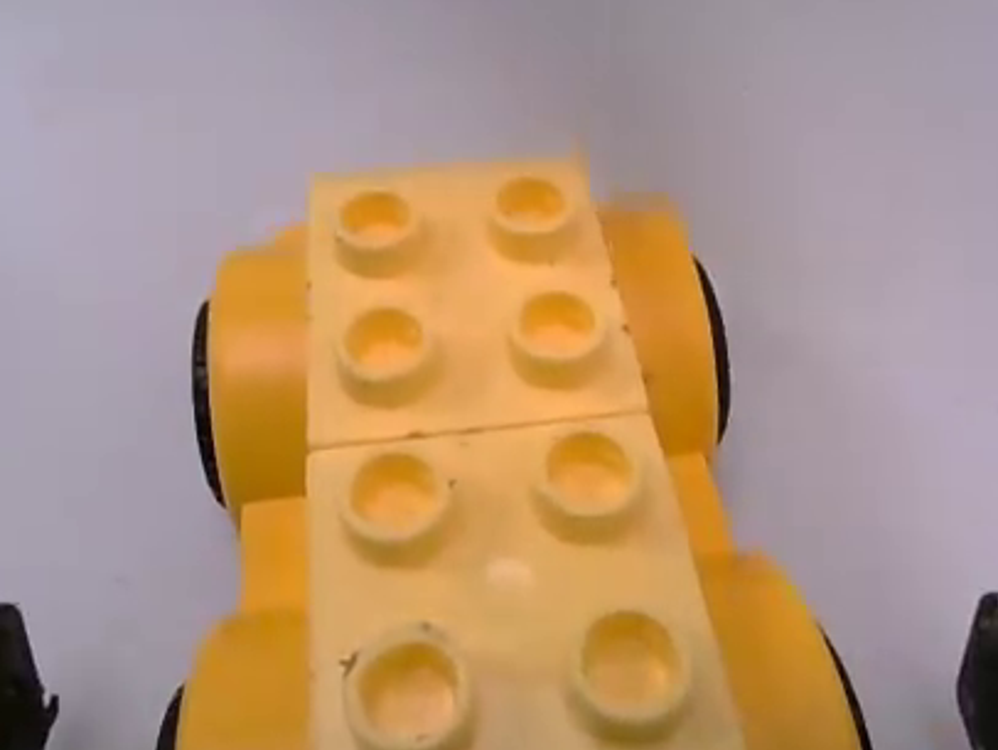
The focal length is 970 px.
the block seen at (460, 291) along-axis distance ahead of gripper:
1.5 centimetres
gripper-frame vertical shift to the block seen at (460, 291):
up: 3.2 centimetres
